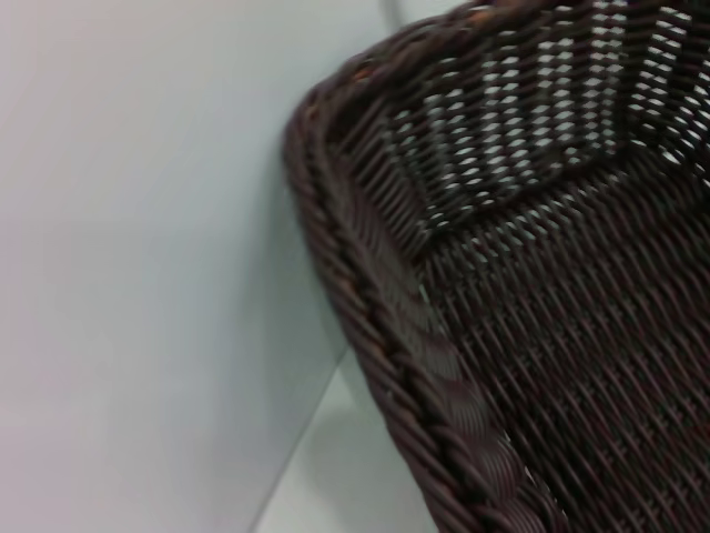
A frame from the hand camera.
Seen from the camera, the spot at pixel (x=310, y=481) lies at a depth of 38.0 cm.
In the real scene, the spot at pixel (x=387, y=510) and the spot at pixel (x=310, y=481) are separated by 4.6 cm, point to point.
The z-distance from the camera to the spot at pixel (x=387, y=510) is 38.1 cm.
